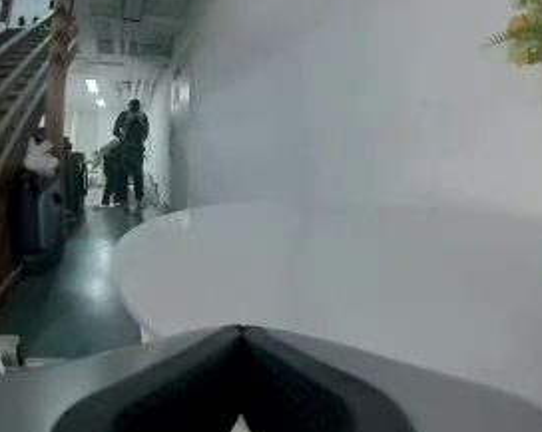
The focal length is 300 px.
[INFO] how much farther the spot at pixel (254, 22) is than the spot at pixel (301, 32): 38 cm
[INFO] the spot at pixel (507, 172) z-depth: 48 cm
[INFO] depth of the spot at pixel (216, 34): 203 cm
[INFO] the spot at pixel (126, 174)-the spot at pixel (495, 134) closer to camera: the spot at pixel (495, 134)
